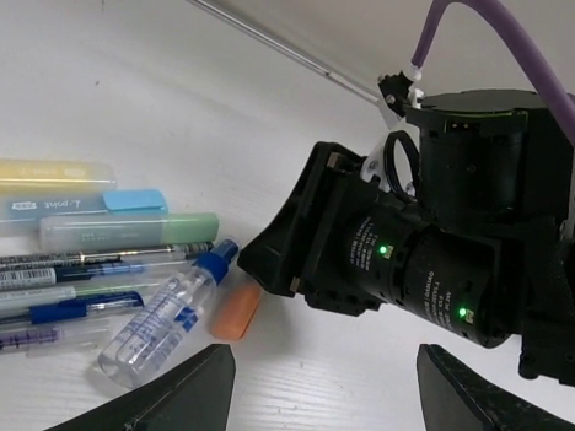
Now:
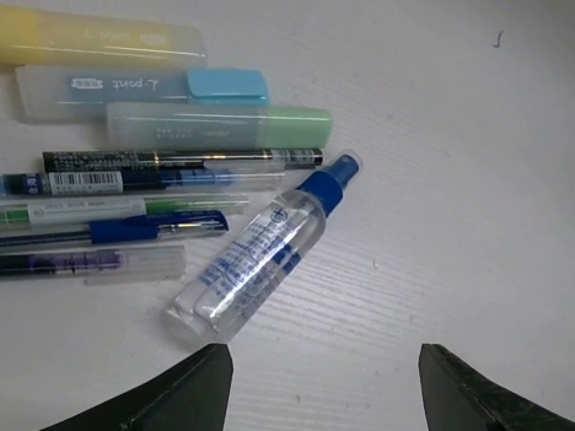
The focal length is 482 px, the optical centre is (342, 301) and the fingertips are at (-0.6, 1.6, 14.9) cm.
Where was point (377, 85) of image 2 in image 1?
[250, 193]
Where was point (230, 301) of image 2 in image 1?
[146, 353]
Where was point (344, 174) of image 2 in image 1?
[229, 254]
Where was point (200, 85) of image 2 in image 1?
[114, 202]
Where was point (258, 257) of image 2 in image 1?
[166, 318]
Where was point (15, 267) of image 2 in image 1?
out of view
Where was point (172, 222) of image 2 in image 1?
[98, 302]
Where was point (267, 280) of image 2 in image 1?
[172, 336]
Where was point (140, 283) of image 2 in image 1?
[74, 352]
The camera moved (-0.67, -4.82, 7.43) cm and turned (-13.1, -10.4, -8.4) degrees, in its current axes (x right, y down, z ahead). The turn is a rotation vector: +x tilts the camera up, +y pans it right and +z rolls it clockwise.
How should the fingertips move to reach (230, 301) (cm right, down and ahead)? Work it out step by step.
Same point in image 1: (146, 353)
Lens distortion: small
Corrected for the turn = (146, 353) rotated by (13.1, 10.4, 8.4) degrees = (244, 221)
Disparity in y = 221 - 301 = -80 px
Pixels from centre = 221 - 301 = -80 px
Depth = (focal length * move down - pixels from centre * move ahead) / disparity = (482 * (-4.82) - (-80) * 7.43) / (-80) = (-2323.24 - (-594.4)) / (-80) = -1728.84 / (-80) = 21.6 cm
Right of the camera = (x - centre x) * depth / focal length = (230 - 342) * 21.6 / 482 = -5.0 cm
Down from the camera = (y - centre y) * depth / focal length = (301 - 301) * 21.6 / 482 = 0.0 cm
From the fingertips = (right, down, depth) - fingertips = (-5.0, 0.0, 21.6) - (-0.6, 1.6, 14.9) = (-4.4, -1.6, 6.7) cm
Would the fingertips close on that exact spot? no
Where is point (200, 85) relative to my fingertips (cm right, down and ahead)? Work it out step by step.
Same point in image 1: (114, 202)
Lens distortion: small, but the point shifts too little to triangulate reliably
Estimated depth ≈ 24.0 cm
Right of the camera = (x - centre x) * depth / focal length = (200 - 342) * 24.0 / 482 = -7.1 cm
Down from the camera = (y - centre y) * depth / focal length = (85 - 301) * 24.0 / 482 = -10.8 cm
From the fingertips = (right, down, depth) - fingertips = (-7.1, -10.8, 24.0) - (-0.6, 1.6, 14.9) = (-6.5, -12.4, 9.1) cm
Would the fingertips close on that exact spot? no
